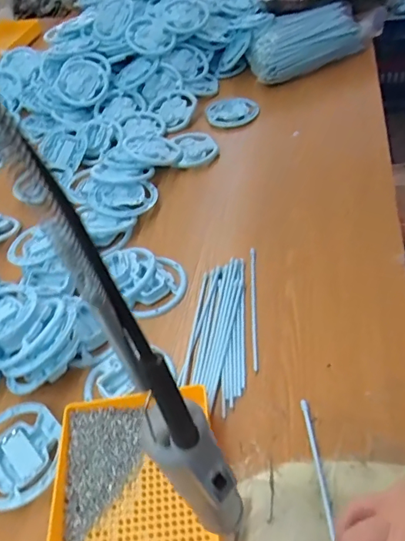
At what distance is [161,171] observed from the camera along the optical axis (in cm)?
76.0

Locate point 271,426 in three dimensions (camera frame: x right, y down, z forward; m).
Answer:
(0.070, 0.159, 0.451)

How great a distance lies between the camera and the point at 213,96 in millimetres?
955

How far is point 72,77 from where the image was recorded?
2.951 feet

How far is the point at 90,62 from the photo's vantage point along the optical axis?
923mm

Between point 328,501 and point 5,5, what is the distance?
5.627ft

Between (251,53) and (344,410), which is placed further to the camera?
(251,53)

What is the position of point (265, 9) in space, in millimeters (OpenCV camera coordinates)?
(134, -557, 969)

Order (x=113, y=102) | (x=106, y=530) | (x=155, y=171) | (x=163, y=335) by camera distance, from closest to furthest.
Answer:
(x=106, y=530), (x=163, y=335), (x=155, y=171), (x=113, y=102)

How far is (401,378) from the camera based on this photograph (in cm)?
46.1

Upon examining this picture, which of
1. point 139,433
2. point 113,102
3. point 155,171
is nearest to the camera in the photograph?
point 139,433

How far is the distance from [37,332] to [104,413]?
0.127m

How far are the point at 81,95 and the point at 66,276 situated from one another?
0.460m

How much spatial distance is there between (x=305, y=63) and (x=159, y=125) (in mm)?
361

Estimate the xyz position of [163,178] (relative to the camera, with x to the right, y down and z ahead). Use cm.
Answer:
(-6.5, -15.3, 75.2)

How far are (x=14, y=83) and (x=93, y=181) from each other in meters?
0.440

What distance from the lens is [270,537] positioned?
1.251ft

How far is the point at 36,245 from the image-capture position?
24.93 inches

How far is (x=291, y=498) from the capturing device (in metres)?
0.400

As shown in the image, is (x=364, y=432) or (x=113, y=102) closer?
(x=364, y=432)

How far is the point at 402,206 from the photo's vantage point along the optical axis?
1287mm

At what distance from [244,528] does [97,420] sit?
0.175 metres

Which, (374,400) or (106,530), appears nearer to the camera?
(106,530)
